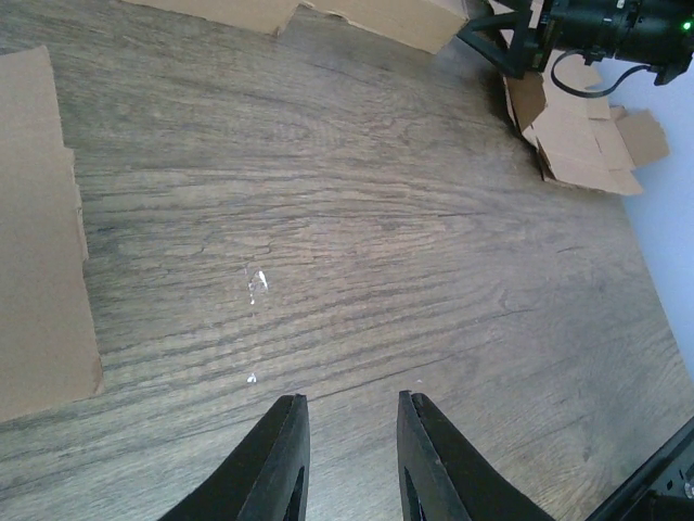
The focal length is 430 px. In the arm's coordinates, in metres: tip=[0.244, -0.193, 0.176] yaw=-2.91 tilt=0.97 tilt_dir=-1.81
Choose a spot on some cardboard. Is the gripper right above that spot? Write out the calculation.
Cardboard: at (49, 355)
Going straight down, the gripper lands at: (180, 429)
Gap right in the picture ~ -0.065 m
Gap up in the picture ~ 0.029 m
Picture right, in the arm's axes = (cos(yaw), sin(yaw)) = (cos(-2.91), sin(-2.91)) = (-0.973, -0.230)
Picture up, in the arm's axes = (-sin(yaw), cos(yaw)) = (0.230, -0.973)
Move = gap right * picture right + gap up * picture up = -0.065 * (-0.973, -0.230) + 0.029 * (0.230, -0.973) = (0.070, -0.013) m
Target = tip + move = (0.244, -0.193) + (0.070, -0.013) = (0.314, -0.206) m
Distance to move = sqrt(0.070**2 + (-0.013)**2) = 0.071 m
Lined up (within 0.02 m)? 0.071 >= 0.02, so no
